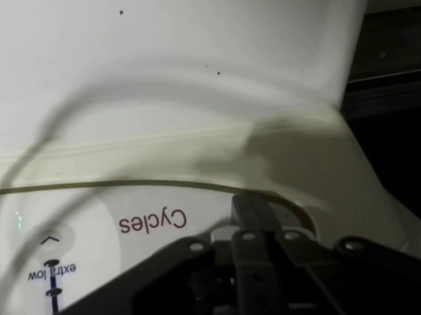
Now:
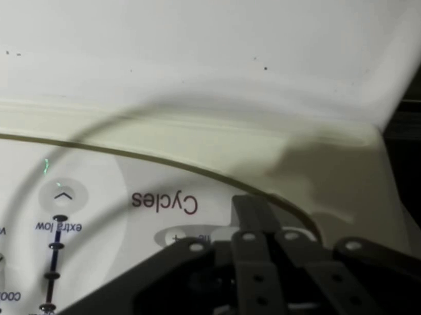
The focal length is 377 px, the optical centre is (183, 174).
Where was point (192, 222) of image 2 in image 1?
[184, 235]
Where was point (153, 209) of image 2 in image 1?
[143, 231]
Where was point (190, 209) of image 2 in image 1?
[179, 222]
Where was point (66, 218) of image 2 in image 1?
[57, 261]
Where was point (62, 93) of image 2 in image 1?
[25, 138]
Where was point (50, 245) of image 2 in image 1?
[47, 293]
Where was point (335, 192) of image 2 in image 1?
[312, 173]
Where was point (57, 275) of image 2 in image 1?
out of view
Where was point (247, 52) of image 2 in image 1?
[197, 60]
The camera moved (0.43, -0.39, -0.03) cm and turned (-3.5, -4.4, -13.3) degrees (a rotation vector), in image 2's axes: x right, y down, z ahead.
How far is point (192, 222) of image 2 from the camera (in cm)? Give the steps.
In image 1: (184, 235)
Lens distortion: small
Corrected for the turn = (184, 235) rotated by (3.5, 4.4, 13.3) degrees = (201, 214)
Shift in x = 201 - 192 = 9 px, too small to triangulate
Estimated depth ≈ 17.3 cm
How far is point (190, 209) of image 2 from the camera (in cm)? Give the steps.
In image 1: (179, 222)
Lens distortion: small
Corrected for the turn = (179, 222) rotated by (3.5, 4.4, 13.3) degrees = (199, 200)
Shift in x = 199 - 190 = 9 px, too small to triangulate
Estimated depth ≈ 17.5 cm
